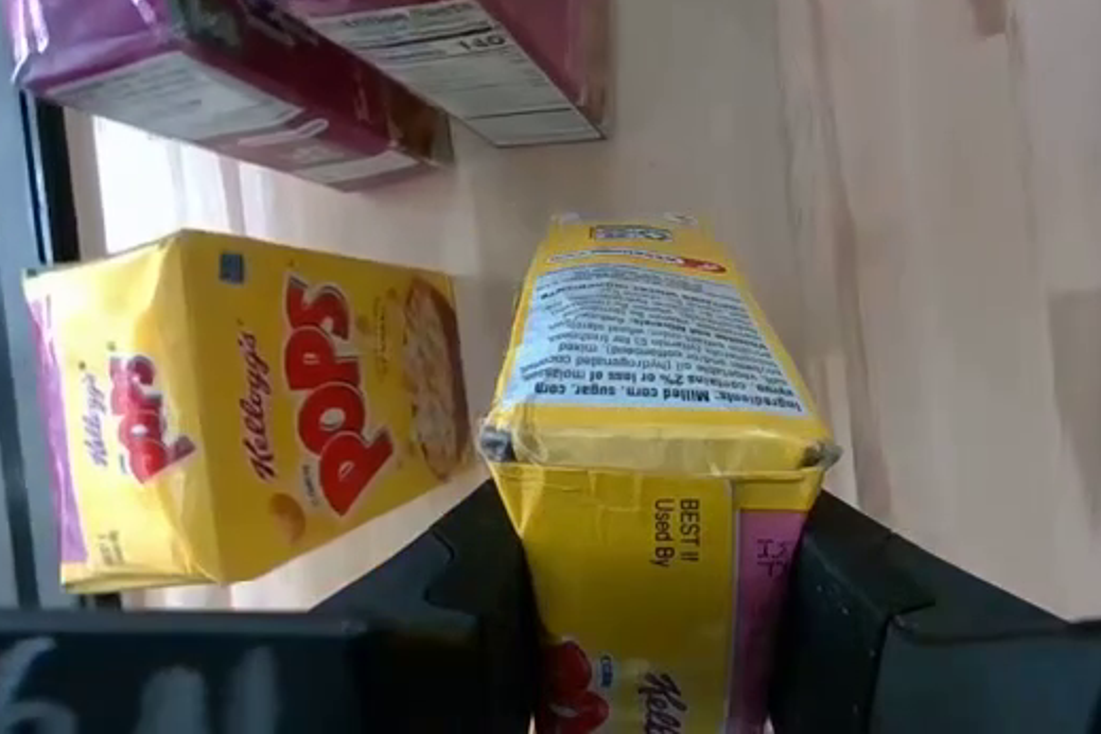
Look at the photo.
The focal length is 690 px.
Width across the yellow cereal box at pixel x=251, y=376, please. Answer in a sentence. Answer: Width-wise, the yellow cereal box at pixel x=251, y=376 comes in at 7.1 centimetres.
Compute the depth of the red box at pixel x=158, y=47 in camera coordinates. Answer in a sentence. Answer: The distance from the camera to the red box at pixel x=158, y=47 is 13.2 centimetres.
